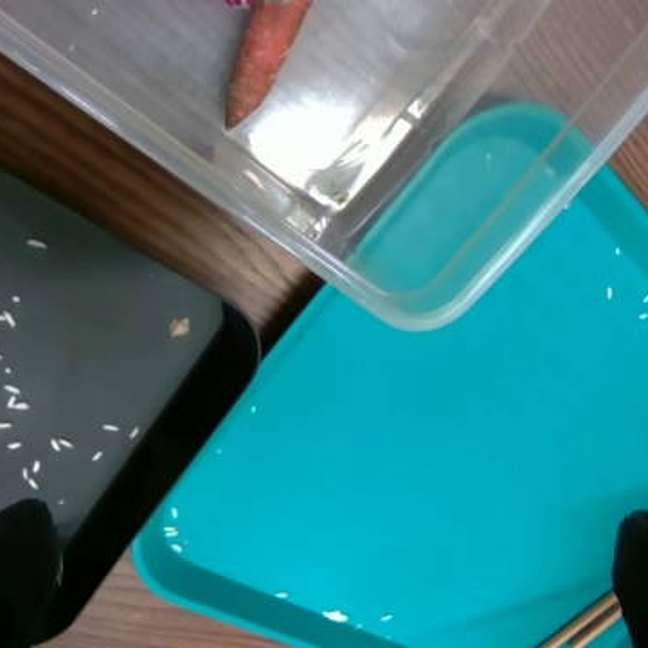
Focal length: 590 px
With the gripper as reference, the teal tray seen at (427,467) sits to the right.
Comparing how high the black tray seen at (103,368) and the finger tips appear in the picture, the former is higher.
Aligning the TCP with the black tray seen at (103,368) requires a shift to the left.
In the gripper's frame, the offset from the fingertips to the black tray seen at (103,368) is 4.0 inches to the left, 2.2 inches down and 5.9 inches forward.
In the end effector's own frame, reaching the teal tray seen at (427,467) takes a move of 2.0 inches to the right, 5.7 inches down and 7.5 inches forward.
